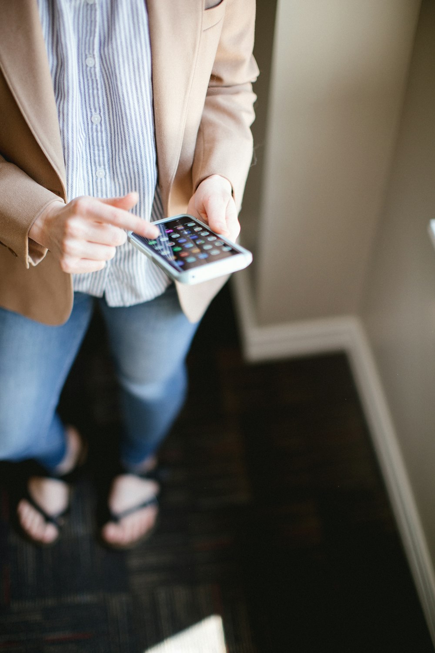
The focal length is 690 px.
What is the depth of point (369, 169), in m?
1.07
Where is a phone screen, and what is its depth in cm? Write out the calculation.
Location: (187, 244)
Endpoints: (135, 233), (238, 253)
Apparent span = √((238 - 135)² + (253 - 233)²) = 105 px
Actual span ≈ 10.5 cm
Distance from the camera = focal length × actual span / apparent span = 690 × 10.5 / 105 = 69.0 cm
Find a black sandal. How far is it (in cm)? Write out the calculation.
Location: (63, 478)
Endpoints: (32, 542), (78, 433)
Apparent span = √((78 - 32)² + (542 - 433)²) = 118 px
Actual span ≈ 20.5 cm
Distance from the camera = focal length × actual span / apparent span = 690 × 20.5 / 118 = 119.9 cm
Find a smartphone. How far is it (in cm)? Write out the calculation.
Location: (190, 250)
Endpoints: (128, 236), (249, 263)
Apparent span = √((249 - 128)² + (263 - 236)²) = 124 px
Actual span ≈ 12.3 cm
Distance from the camera = focal length × actual span / apparent span = 690 × 12.3 / 124 = 68.4 cm
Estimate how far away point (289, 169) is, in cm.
104.3
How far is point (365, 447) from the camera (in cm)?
126.8
